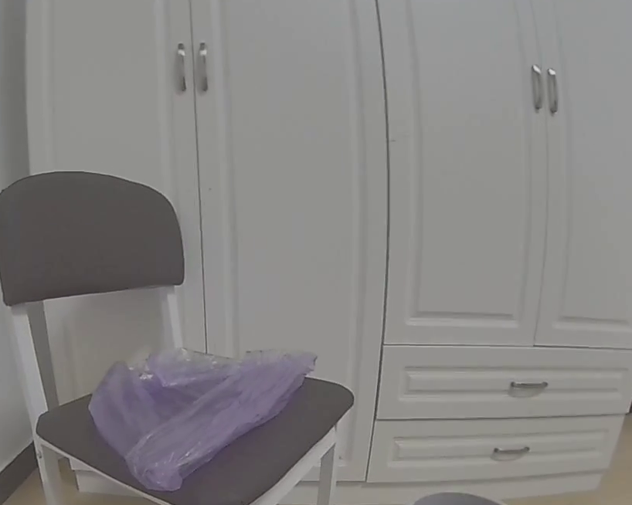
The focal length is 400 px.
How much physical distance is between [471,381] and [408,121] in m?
0.60

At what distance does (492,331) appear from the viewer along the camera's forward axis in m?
0.94

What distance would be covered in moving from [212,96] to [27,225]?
0.50 metres

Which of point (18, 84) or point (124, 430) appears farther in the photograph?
point (18, 84)

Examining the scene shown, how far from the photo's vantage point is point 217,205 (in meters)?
0.85

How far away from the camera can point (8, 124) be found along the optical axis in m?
1.01

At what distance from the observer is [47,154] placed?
0.80 metres

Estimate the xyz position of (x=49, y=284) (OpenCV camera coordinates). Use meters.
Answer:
(-0.386, 0.028, 0.506)

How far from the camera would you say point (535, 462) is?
981 mm

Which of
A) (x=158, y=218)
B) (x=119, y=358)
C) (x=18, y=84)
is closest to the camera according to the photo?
(x=158, y=218)

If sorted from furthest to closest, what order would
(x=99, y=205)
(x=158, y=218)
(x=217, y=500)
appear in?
(x=158, y=218), (x=99, y=205), (x=217, y=500)

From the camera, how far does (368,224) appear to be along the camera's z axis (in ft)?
2.94

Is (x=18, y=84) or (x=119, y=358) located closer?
(x=119, y=358)

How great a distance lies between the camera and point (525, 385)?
3.129ft

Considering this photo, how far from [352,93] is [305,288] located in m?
0.43

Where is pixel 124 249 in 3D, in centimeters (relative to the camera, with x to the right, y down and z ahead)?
(-32.2, -1.8, 64.5)

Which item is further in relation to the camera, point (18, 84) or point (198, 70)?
point (18, 84)

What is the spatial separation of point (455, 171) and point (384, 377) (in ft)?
1.59

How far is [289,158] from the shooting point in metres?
0.87

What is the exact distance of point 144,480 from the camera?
284 millimetres

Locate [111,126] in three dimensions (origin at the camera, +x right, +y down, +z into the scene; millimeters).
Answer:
(-425, -300, 818)

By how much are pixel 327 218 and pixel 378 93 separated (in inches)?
11.51

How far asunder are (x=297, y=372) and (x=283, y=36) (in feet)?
2.31
